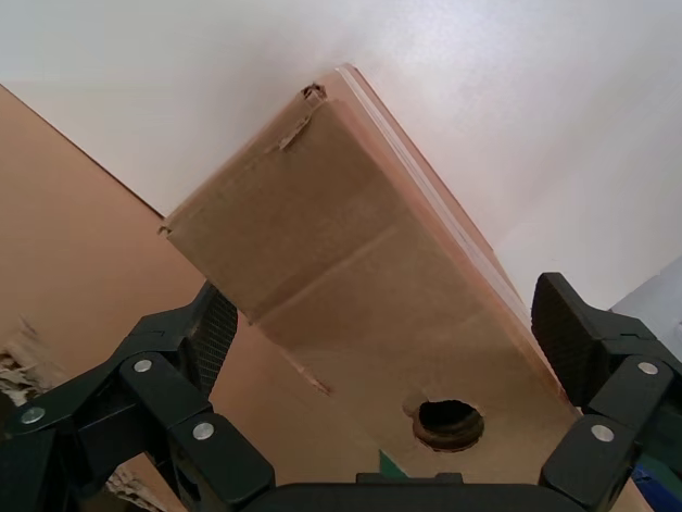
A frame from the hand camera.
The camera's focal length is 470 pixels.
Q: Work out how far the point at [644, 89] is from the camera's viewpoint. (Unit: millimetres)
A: 285 millimetres, roughly.
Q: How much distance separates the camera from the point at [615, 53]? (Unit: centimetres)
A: 27.7 centimetres from the camera.
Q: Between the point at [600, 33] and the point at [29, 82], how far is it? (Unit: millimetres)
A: Approximately 360 millimetres.
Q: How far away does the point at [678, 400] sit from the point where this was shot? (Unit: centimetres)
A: It's 10.1 centimetres away.
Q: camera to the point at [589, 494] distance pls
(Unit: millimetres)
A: The depth is 70 millimetres.
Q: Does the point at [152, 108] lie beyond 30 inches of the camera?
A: Nope.
